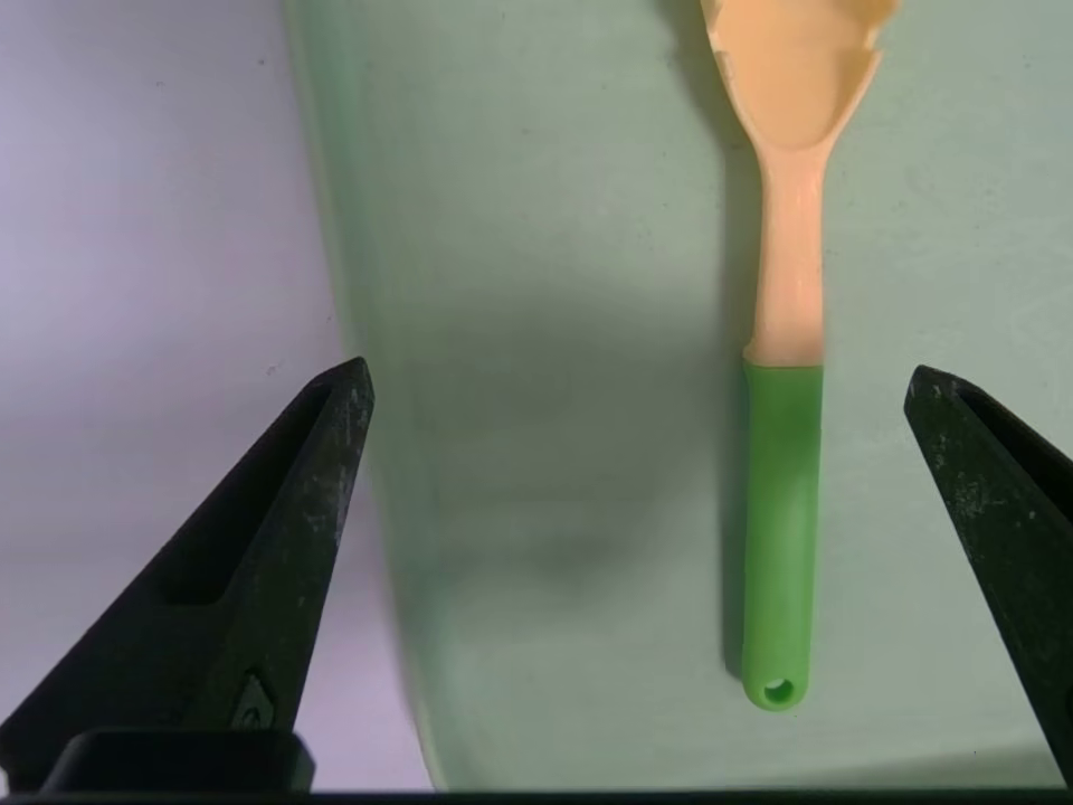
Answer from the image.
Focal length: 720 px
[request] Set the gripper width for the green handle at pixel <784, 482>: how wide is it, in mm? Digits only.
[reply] 14
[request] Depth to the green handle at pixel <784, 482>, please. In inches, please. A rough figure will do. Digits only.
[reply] 6
